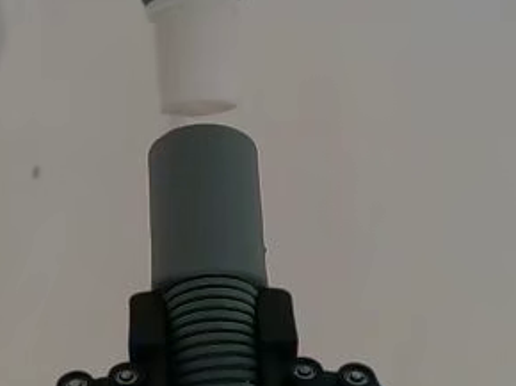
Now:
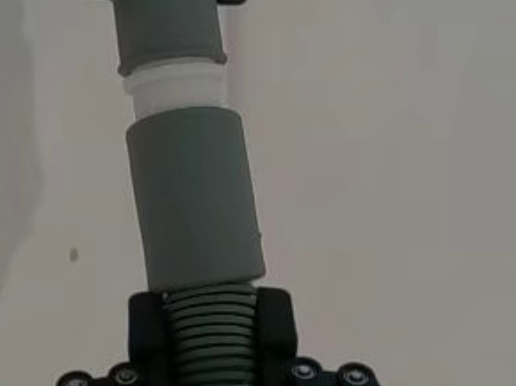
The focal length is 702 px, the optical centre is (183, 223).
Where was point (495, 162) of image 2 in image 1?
[420, 123]
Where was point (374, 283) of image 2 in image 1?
[301, 223]
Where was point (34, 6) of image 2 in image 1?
out of view
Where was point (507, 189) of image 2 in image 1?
[428, 148]
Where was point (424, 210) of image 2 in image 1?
[353, 160]
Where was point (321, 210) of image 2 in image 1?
[258, 152]
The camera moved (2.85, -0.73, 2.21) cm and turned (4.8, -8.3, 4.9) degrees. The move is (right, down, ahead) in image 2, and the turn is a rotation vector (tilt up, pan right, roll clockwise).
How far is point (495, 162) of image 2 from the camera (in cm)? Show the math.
Same point in image 1: (420, 123)
Lens distortion: small
With the camera's turn undone = (420, 123) rotated by (-4.8, 8.3, -4.9) degrees = (529, 153)
Disparity in x = 529 - 495 = 34 px
Pixels from centre = 529 - 183 = 346 px
Depth = (focal length * move right - pixels from centre * move ahead) / disparity = (702 * 2.85 - 346 * 2.21) / 34 = (2000.7 - 764.66) / 34 = 1236.04 / 34 = 36.4 cm
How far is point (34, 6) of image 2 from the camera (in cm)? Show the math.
Same point in image 1: out of view, so can't triangulate
Depth by eye ~ 24.8 cm
